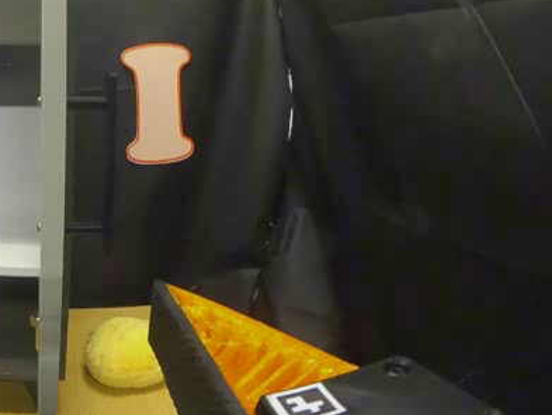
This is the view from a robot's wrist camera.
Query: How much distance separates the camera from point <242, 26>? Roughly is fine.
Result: 107 cm
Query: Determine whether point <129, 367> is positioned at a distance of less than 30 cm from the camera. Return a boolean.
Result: false
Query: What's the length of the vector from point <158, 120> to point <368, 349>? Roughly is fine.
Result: 77 cm
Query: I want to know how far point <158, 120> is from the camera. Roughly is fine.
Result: 102 cm
